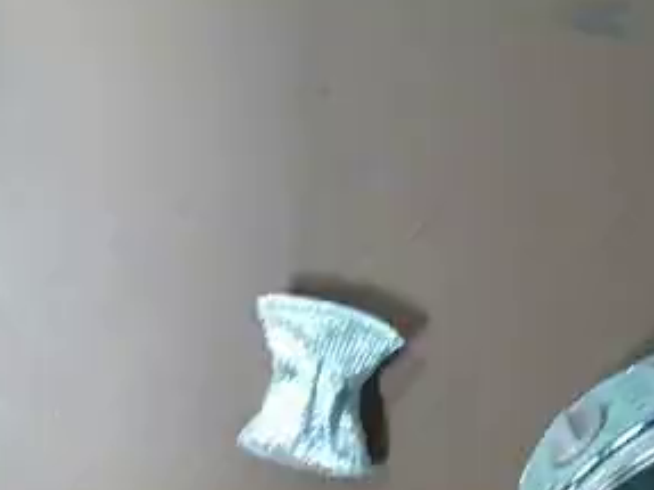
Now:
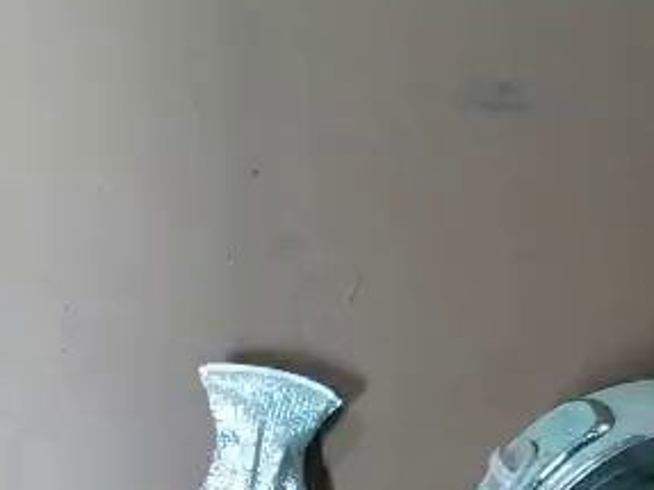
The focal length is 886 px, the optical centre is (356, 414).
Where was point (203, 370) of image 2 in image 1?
[262, 301]
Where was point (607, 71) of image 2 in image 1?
out of view
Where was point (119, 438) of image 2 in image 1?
[173, 362]
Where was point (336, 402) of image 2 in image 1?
[397, 341]
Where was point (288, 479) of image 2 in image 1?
[344, 415]
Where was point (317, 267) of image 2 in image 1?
[386, 198]
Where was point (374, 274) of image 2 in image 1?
[446, 208]
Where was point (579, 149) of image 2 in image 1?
out of view
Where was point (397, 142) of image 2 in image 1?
[481, 64]
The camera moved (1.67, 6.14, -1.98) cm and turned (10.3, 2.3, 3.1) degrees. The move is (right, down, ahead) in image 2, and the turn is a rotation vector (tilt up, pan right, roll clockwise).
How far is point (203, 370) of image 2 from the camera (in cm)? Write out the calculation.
Same point in image 1: (262, 301)
Lens distortion: small
Corrected for the turn = (262, 301) rotated by (-10.3, -2.3, -3.1) degrees = (225, 467)
Parallax in y = 467 − 370 = 97 px
Pixels from centre = 467 − 414 = 53 px
Depth = (focal length × move down − pixels from centre × move ahead) / parallax = (886 × 6.14 − 53 × (-1.98)) / 97 = (5440.04 − (-104.94)) / 97 = 5544.98 / 97 = 57.2 cm
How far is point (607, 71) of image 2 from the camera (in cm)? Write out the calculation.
Same point in image 1: out of view, so can't triangulate
Depth ≈ 54.6 cm
